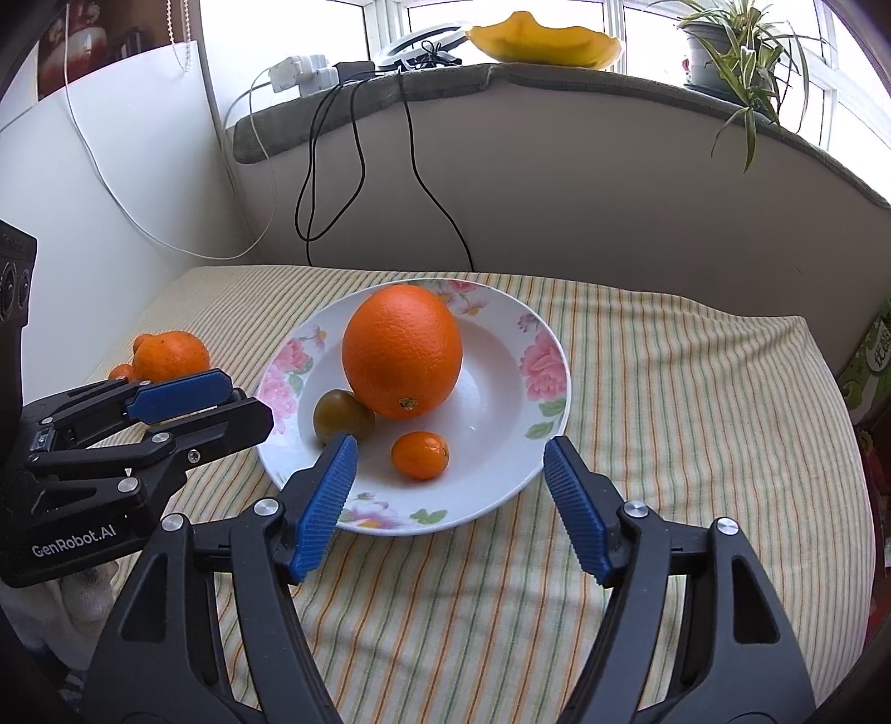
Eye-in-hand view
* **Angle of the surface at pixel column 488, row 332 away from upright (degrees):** 58
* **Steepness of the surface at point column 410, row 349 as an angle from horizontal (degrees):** 36
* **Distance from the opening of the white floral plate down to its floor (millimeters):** 29
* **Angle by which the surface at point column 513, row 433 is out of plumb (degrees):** 56
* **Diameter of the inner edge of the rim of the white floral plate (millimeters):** 168
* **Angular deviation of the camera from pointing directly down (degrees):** 44
